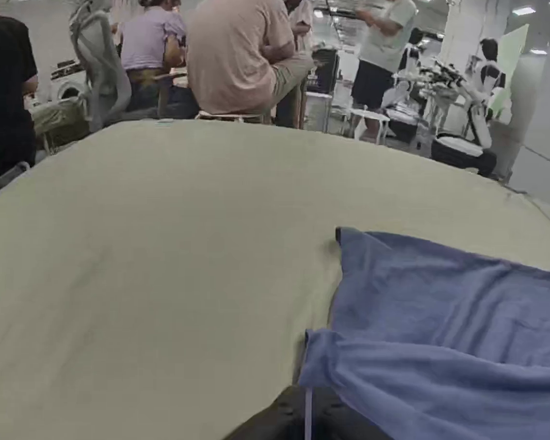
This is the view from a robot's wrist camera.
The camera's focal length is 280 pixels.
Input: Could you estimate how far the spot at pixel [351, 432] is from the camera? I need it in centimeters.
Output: Around 6.3 centimeters.
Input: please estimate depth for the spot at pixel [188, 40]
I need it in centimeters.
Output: Around 103.9 centimeters.
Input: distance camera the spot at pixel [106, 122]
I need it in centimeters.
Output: Around 132.4 centimeters.
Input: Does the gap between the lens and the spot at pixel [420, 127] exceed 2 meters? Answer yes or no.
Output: Yes.
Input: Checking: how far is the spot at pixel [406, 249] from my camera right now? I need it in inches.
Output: Around 12.8 inches.
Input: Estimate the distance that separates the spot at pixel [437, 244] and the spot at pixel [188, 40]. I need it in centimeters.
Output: Around 124.3 centimeters.
